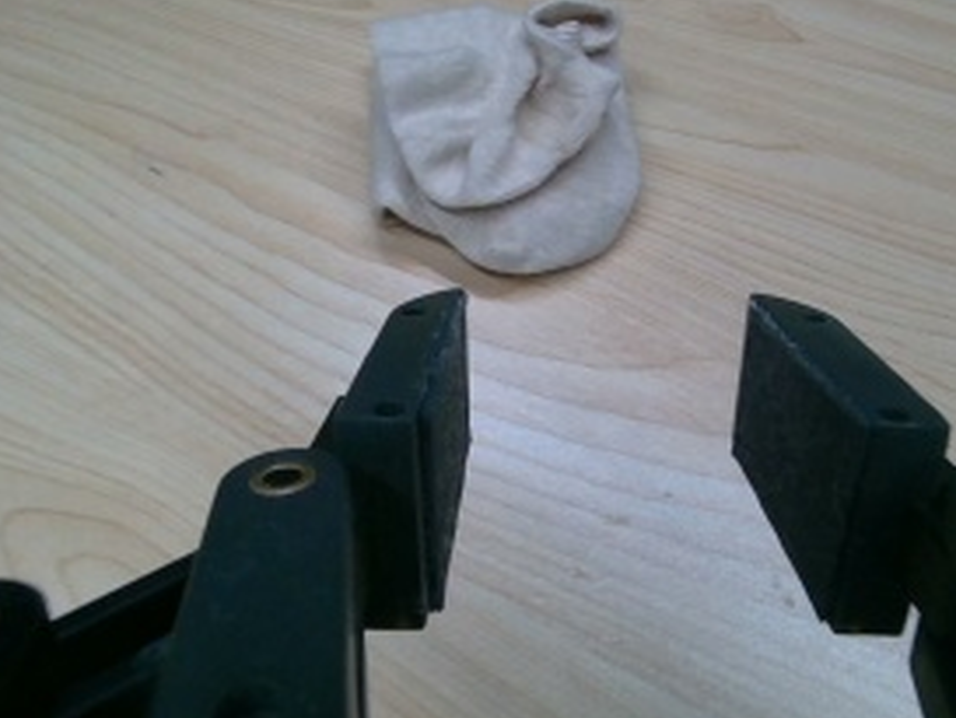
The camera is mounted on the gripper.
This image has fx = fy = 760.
- open gripper how much for the sock at (502,138)?
- Around 83 mm.
- Say the depth of the sock at (502,138).
- Around 219 mm.
